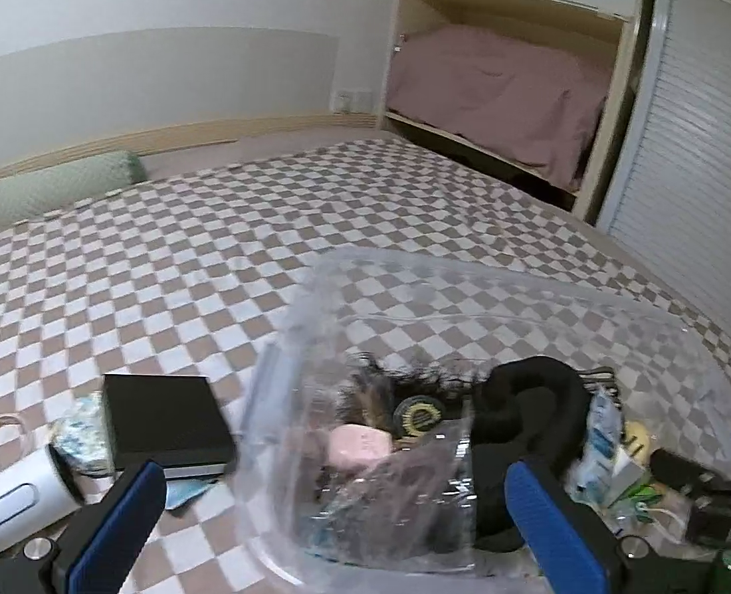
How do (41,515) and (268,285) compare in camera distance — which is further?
(268,285)

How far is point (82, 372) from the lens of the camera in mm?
406

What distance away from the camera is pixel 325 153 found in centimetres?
114.3

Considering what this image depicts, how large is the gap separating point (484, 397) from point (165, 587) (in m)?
0.304

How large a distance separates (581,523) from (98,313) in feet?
1.978

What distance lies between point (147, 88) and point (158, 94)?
38mm

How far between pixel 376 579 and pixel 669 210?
107.3cm

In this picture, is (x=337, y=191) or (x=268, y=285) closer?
(x=268, y=285)

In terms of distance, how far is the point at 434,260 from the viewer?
334 mm

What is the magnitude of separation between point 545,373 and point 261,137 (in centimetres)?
111.7

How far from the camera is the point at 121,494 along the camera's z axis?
80 millimetres

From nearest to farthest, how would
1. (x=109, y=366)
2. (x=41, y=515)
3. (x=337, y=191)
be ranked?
(x=41, y=515)
(x=109, y=366)
(x=337, y=191)

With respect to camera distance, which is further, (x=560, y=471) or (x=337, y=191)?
(x=337, y=191)

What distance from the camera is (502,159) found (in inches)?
44.20

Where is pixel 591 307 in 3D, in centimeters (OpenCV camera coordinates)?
(20.6, 0.4, 33.1)

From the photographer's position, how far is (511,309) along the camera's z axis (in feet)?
1.112

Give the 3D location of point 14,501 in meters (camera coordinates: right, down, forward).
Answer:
(-0.294, 0.164, 0.215)

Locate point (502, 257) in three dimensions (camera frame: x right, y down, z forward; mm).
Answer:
(275, -84, 793)

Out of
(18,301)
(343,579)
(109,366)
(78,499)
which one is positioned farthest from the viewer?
(18,301)

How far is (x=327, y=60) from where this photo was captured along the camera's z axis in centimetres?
117.3

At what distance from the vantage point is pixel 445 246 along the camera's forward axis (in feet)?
2.603

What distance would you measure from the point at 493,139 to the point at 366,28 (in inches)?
22.77

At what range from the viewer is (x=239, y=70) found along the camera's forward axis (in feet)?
3.321
